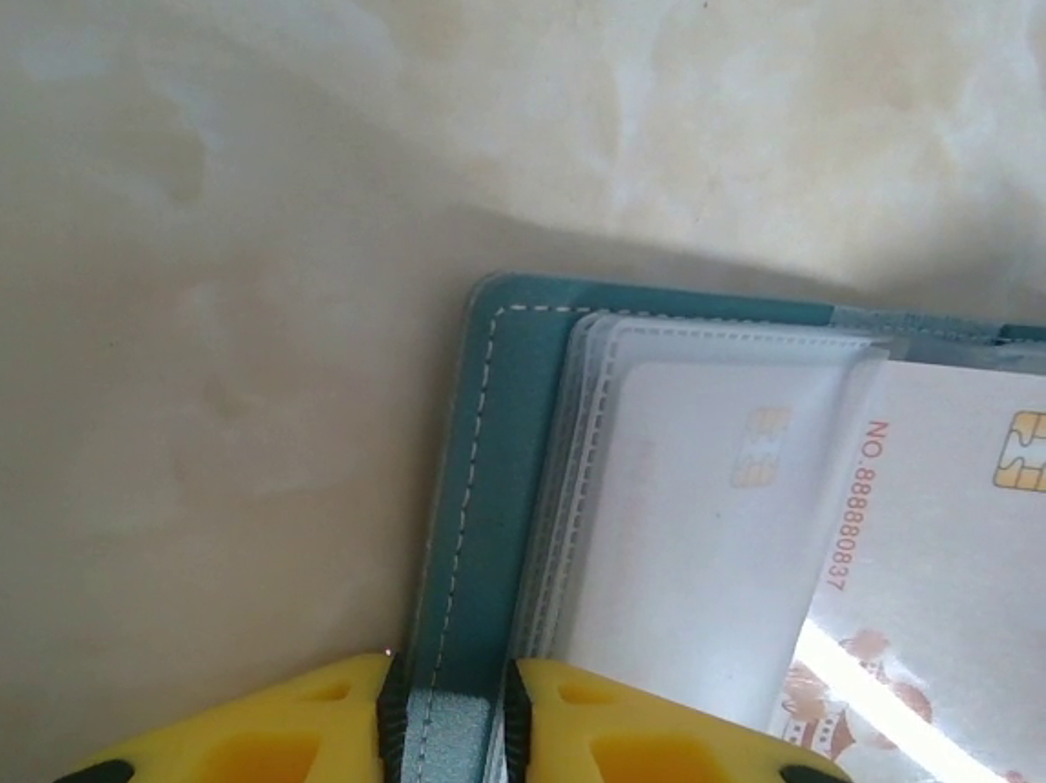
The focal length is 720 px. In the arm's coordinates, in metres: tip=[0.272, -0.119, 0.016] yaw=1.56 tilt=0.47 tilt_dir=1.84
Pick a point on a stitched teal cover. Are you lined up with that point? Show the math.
Stitched teal cover: pixel (522, 317)
Spot straight below the gripper: (457, 690)
Gap right in the image ≈ 0.007 m
Gap up in the image ≈ 0.049 m
Image right, in the arm's axes = (cos(yaw), sin(yaw)) = (cos(1.56), sin(1.56)) = (0.011, 1.000)
Image up, in the arm's axes = (-sin(yaw), cos(yaw)) = (-1.000, 0.011)
Move = gap right * image right + gap up * image up = 0.007 * (0.011, 1.000) + 0.049 * (-1.000, 0.011) = (-0.049, 0.008) m
Target = tip + move = (0.272, -0.119) + (-0.049, 0.008) = (0.223, -0.111) m
Distance to move = sqrt((-0.049)^2 + 0.008^2) = 0.050 m
Lined up (within 0.02 m)? 0.050 >= 0.02, so no
